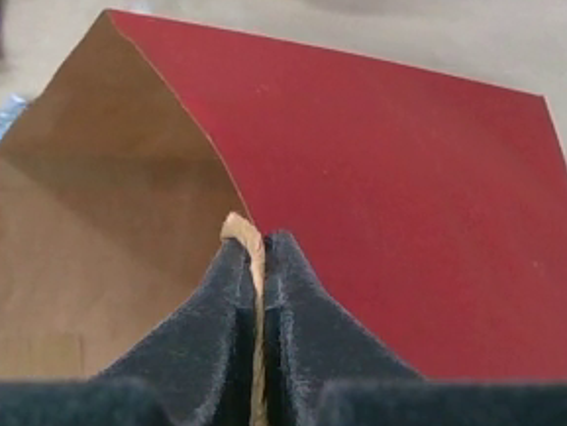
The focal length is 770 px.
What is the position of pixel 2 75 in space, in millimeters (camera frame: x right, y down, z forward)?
(-222, -109, 597)

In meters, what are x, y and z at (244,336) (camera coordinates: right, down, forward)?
(-0.005, 0.015, 0.097)

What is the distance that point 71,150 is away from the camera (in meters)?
0.341

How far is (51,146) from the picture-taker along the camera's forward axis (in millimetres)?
337

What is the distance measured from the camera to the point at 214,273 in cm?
12.0

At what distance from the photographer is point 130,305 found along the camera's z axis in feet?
1.153

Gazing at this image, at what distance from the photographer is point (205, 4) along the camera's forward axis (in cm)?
58.1

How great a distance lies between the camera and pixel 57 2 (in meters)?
0.605

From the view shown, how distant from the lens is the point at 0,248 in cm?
35.5

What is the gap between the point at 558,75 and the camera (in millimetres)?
520

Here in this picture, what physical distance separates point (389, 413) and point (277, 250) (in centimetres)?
9.9

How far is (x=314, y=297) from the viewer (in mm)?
109

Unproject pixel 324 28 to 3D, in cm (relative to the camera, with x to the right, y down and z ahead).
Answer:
(3.0, -13.5, 55.8)
